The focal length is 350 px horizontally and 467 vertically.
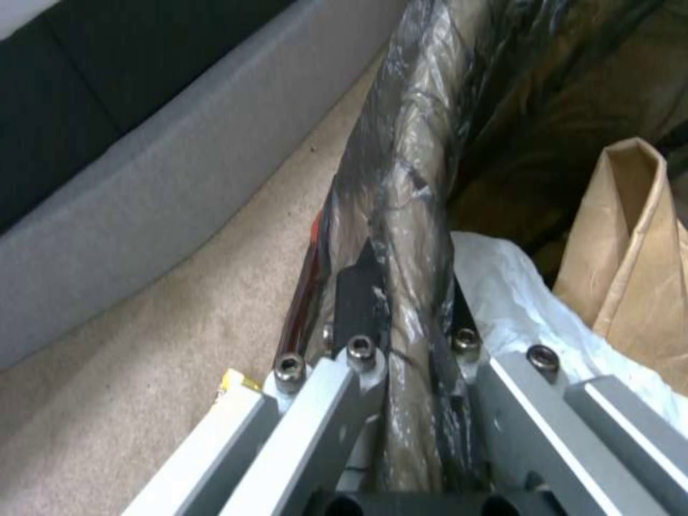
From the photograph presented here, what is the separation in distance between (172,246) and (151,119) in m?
0.180

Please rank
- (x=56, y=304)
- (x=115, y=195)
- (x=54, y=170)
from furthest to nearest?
(x=56, y=304) → (x=115, y=195) → (x=54, y=170)

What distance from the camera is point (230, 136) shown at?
58.4cm

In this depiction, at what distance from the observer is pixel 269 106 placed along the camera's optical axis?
2.021 feet

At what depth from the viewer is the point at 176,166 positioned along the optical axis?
54.1 centimetres

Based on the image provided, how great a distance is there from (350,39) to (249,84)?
24.5 cm

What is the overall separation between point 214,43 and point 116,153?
17.9cm

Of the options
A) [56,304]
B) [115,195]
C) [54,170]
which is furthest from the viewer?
[56,304]

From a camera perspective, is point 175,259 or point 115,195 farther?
point 175,259

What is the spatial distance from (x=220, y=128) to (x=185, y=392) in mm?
314

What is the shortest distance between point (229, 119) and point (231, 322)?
24.7cm

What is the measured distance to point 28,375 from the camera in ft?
1.996

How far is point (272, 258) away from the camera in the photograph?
2.053ft

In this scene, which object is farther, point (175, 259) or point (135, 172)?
point (175, 259)

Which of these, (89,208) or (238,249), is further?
(238,249)

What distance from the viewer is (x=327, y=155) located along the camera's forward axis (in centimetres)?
70.5

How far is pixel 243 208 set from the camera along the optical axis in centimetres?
68.7

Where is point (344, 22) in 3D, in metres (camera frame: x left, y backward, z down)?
(-0.002, -0.664, -0.342)

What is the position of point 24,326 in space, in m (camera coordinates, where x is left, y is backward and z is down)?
(0.504, -0.558, 0.072)

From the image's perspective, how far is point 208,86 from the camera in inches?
20.56

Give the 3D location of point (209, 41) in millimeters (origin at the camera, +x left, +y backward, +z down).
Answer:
(191, -503, -240)

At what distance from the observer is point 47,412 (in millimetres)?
572

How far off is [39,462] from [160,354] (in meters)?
0.203
